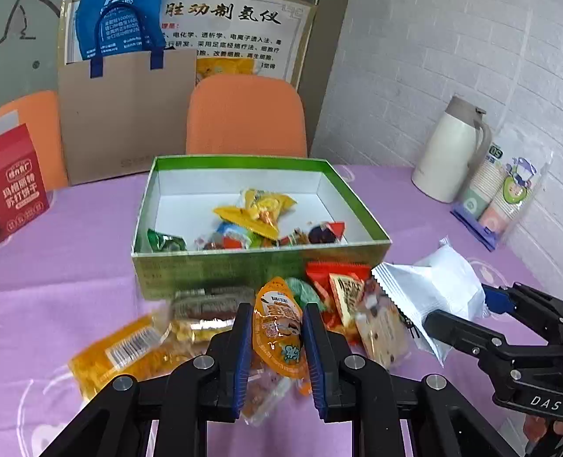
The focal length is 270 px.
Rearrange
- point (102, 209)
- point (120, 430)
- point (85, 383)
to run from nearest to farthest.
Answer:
1. point (120, 430)
2. point (85, 383)
3. point (102, 209)

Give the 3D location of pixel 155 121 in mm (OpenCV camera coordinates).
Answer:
(-353, -306, 659)

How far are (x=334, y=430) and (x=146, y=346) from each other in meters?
0.165

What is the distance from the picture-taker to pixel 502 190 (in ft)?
1.372

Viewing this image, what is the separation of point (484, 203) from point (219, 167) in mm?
539

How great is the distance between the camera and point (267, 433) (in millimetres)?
167

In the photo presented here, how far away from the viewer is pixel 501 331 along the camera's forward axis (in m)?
0.282

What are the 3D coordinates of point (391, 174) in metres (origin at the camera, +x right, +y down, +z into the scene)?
(0.272, -0.137, 0.625)

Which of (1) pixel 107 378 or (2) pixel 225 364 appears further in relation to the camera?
(1) pixel 107 378

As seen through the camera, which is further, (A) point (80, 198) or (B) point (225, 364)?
(A) point (80, 198)

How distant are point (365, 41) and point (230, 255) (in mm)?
962

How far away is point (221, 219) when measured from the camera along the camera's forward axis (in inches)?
14.35

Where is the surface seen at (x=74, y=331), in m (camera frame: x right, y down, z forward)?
(-0.201, 0.097, 0.191)

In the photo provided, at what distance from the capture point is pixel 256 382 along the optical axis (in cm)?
19.6

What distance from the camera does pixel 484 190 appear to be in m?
0.457

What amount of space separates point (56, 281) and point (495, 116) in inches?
33.92

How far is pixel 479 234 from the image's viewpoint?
469mm

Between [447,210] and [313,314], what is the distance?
1.891ft

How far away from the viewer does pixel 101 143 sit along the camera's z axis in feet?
2.001

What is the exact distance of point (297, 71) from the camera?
3.142ft

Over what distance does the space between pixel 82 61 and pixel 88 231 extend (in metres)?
0.538

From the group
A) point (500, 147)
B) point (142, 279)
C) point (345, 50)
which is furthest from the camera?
point (345, 50)
